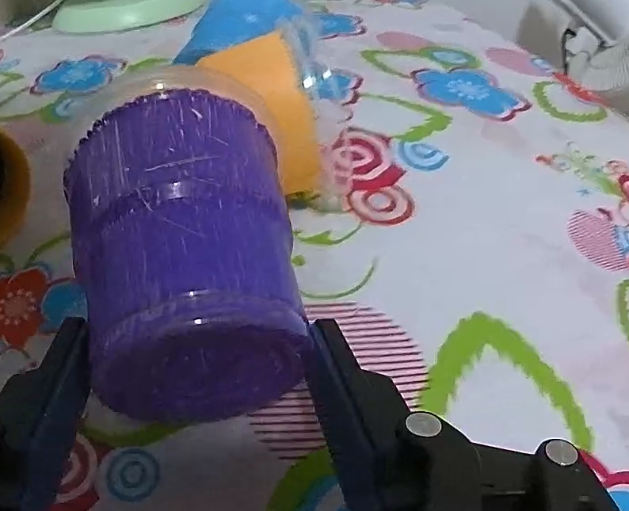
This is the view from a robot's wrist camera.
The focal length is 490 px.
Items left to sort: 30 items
- Any idea how far the point at (70, 188) is from the purple cup at (183, 251)? Reply in plain English.
- They're about 1.9 in apart.
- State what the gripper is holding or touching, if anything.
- The gripper has a purple cylindrical container between its jaws.
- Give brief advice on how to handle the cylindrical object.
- Grip its sides gently and evenly
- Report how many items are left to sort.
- 30 items
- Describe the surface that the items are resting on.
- White cloth with a colourful floral pattern
